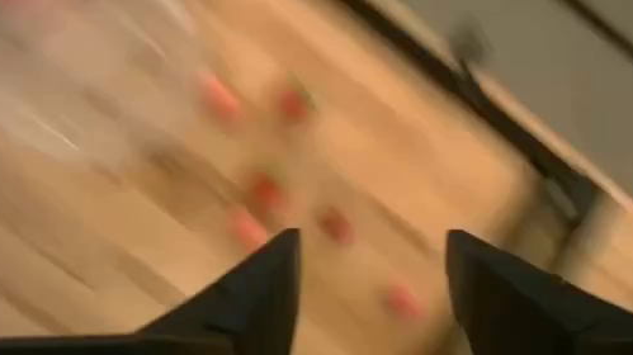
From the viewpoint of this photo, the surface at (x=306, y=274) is 38.3 centimeters away.
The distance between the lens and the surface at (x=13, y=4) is 39.0 centimeters.
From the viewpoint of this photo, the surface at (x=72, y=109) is 37.9 centimeters away.
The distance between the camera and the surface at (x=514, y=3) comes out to 140.7 centimeters.
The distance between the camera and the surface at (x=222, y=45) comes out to 41.0 centimeters.
